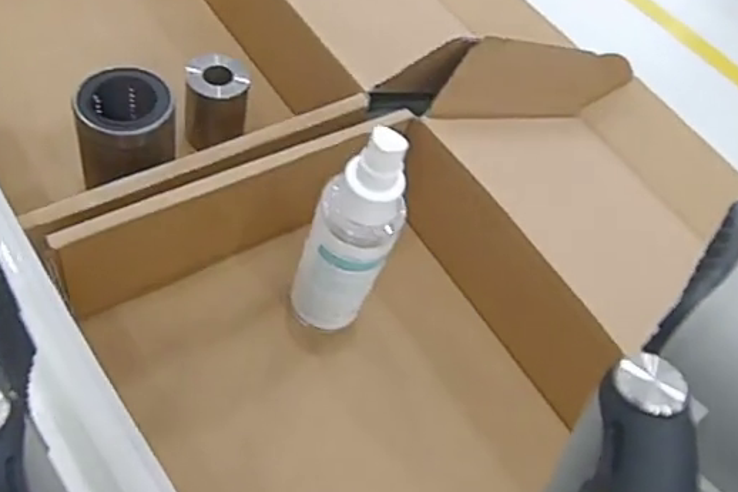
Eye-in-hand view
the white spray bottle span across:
3.9 cm
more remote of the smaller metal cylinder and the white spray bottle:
The smaller metal cylinder
